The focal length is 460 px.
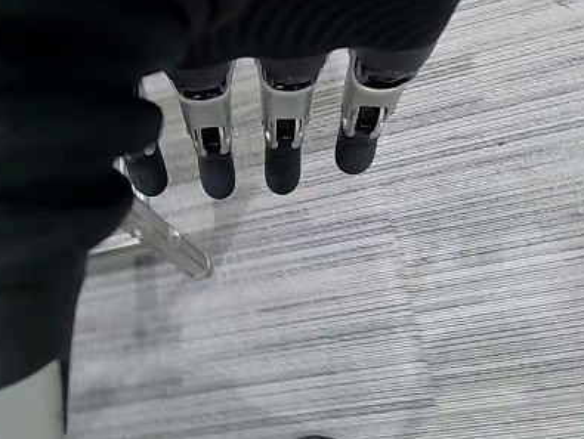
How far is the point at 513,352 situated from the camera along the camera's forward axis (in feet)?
1.878

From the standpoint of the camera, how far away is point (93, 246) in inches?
2.67

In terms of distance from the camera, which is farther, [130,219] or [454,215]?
[454,215]

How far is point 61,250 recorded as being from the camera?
61 mm

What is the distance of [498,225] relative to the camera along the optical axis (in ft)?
1.998

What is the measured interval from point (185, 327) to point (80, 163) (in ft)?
1.931

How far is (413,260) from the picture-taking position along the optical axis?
0.608 metres

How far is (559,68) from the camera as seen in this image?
0.650 meters

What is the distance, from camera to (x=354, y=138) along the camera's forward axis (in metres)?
0.162

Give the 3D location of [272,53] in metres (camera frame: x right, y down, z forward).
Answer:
(-0.004, -0.029, 0.085)

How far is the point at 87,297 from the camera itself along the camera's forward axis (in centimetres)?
63.9

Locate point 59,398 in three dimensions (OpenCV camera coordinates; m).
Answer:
(-0.041, 0.032, 0.077)

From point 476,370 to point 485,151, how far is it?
273mm

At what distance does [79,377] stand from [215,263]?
0.821 feet

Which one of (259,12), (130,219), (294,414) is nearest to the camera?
(259,12)

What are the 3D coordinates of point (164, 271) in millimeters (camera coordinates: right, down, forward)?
(-179, 73, 635)

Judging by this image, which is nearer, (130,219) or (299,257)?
(130,219)

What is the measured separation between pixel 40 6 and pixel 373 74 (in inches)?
3.48

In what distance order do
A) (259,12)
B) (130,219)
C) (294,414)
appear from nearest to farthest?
(259,12)
(130,219)
(294,414)

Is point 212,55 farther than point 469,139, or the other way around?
point 469,139

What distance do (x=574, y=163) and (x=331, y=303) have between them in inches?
13.42

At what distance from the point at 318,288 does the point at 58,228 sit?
1.842 feet

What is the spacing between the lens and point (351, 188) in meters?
0.638
